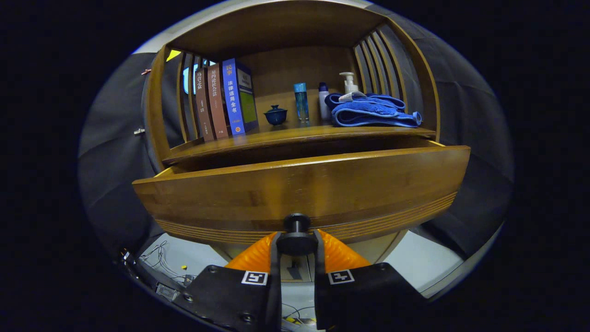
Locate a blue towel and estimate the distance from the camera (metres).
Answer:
(373,111), 0.226 metres

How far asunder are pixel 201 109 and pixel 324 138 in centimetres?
36.0

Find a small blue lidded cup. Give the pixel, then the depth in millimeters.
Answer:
[276,115], 405 millimeters

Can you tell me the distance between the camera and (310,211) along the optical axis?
13.9cm

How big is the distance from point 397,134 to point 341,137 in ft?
0.314

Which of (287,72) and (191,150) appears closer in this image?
(191,150)

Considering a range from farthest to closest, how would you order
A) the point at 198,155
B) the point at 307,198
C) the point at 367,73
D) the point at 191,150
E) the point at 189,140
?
the point at 367,73, the point at 189,140, the point at 191,150, the point at 198,155, the point at 307,198

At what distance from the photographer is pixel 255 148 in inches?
8.16

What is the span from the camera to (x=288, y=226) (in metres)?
0.139

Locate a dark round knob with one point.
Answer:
(297, 240)

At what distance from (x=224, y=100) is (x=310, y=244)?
0.430 metres

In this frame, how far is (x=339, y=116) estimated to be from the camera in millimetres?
259

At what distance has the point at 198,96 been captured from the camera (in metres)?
0.300

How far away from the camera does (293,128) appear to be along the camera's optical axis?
30.1 centimetres

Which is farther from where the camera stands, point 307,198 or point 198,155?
point 198,155

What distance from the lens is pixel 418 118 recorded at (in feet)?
0.663

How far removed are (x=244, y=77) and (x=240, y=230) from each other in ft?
1.600

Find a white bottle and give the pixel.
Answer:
(323, 106)

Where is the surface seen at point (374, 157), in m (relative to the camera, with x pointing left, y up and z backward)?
(-0.065, 0.015, -0.118)

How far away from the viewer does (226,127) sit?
36.3cm

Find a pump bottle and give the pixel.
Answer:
(349, 83)

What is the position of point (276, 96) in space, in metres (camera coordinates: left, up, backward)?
(0.077, 0.311, -0.473)

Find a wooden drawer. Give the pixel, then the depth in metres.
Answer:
[304, 188], 0.129 metres
